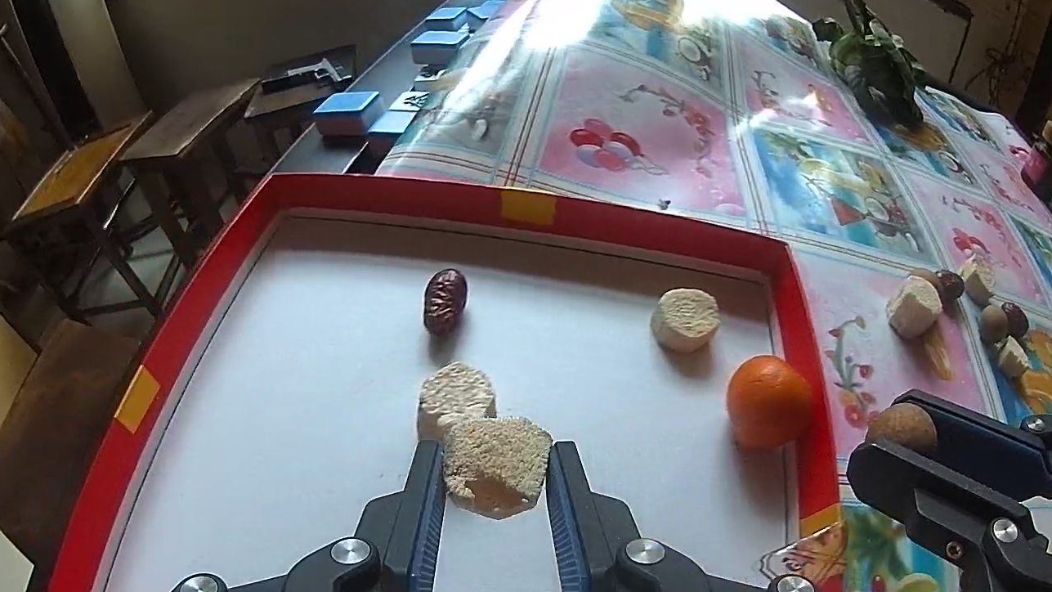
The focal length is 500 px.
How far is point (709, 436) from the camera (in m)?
0.178
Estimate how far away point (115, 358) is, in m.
0.582
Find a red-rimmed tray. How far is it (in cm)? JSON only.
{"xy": [797, 329], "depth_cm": 18.6}
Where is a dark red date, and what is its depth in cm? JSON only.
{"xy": [444, 301], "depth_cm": 19.7}
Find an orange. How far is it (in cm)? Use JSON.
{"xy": [769, 399], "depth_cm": 15.6}
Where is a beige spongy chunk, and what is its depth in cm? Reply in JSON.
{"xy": [498, 468], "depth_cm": 11.3}
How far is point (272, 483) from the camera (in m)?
0.168
